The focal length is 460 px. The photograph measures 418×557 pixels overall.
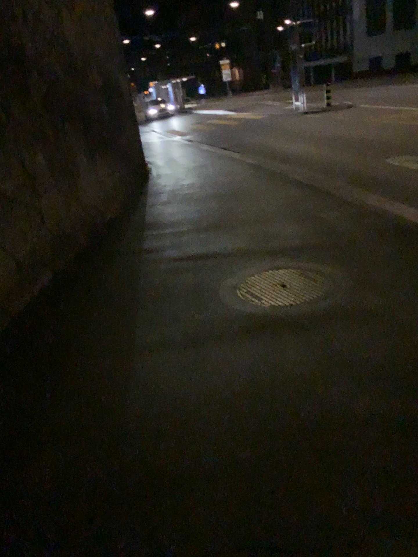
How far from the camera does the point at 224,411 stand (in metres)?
2.19

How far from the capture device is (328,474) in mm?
1775

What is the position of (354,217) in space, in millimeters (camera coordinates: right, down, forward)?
(1592, -595, 4945)

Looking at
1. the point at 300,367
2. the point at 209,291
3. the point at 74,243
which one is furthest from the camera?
the point at 74,243

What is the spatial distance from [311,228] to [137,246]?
72.3 inches

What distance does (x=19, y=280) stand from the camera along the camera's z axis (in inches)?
144

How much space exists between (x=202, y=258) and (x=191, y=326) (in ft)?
4.26

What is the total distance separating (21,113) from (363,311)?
10.8 feet

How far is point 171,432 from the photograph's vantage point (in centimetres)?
210

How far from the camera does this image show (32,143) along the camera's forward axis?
4.17 m

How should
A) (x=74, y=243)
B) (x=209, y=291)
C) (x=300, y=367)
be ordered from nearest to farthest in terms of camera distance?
(x=300, y=367) < (x=209, y=291) < (x=74, y=243)

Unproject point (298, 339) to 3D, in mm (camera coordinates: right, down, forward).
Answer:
(545, 405, 2756)

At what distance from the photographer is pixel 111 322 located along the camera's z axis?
3258 mm

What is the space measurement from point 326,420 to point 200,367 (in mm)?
785

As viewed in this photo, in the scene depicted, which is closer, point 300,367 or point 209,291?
point 300,367

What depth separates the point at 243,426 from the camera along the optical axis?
208cm

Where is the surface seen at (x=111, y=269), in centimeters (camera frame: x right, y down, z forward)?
(-90, -2, 425)

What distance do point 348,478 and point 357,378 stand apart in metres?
0.66

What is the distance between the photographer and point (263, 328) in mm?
2930

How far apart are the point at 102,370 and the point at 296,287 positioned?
1.58 m

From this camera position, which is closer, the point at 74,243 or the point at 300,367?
the point at 300,367

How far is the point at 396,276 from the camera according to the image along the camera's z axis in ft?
11.4
